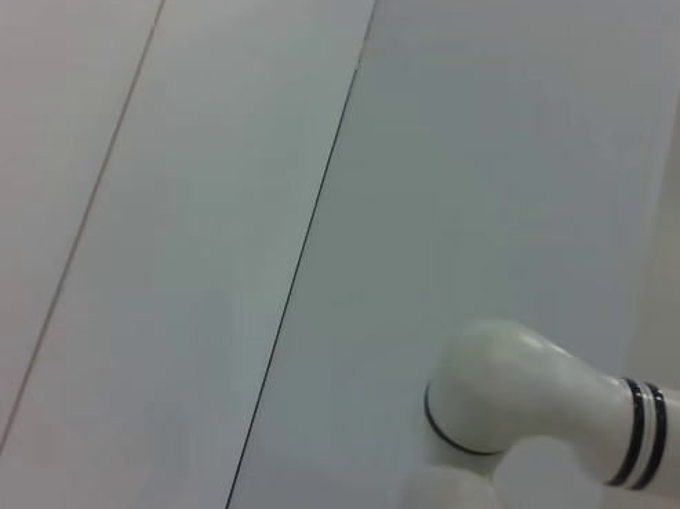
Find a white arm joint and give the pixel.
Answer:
(524, 400)

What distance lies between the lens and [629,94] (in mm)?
1024

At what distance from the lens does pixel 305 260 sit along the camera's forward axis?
1.009 metres

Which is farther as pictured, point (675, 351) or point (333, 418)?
point (675, 351)

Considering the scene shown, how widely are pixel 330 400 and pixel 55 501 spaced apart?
369 mm

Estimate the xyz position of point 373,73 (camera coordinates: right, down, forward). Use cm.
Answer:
(4.2, -23.0, 107.5)

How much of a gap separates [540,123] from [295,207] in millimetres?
313

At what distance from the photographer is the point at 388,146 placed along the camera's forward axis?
104.1 cm

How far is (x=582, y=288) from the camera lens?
3.136ft

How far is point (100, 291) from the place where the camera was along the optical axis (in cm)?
65.8

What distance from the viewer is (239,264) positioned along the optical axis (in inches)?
34.09

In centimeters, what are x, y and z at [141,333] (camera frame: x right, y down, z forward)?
(-17.1, 6.8, 72.1)

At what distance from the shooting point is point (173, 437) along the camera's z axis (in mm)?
799

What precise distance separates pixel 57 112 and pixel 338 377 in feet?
1.597

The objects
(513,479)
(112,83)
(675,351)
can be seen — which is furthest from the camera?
(675,351)

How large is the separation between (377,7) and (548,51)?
0.740 ft

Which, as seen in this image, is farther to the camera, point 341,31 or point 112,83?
point 341,31

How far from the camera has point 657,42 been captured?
1040 mm
